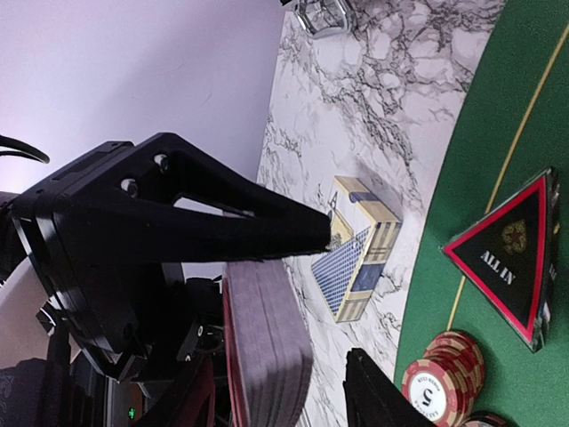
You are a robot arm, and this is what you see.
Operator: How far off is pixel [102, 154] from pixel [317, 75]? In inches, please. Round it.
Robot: Roughly 10 inches
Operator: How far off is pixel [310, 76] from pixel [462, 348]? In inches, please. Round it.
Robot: Roughly 12 inches
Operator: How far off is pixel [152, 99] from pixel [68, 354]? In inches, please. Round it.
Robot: Roughly 19 inches
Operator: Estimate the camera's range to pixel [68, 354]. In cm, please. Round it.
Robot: Roughly 8 centimetres
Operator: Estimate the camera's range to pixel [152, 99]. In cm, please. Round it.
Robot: Roughly 47 centimetres
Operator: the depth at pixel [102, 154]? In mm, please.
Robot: Roughly 104 millimetres
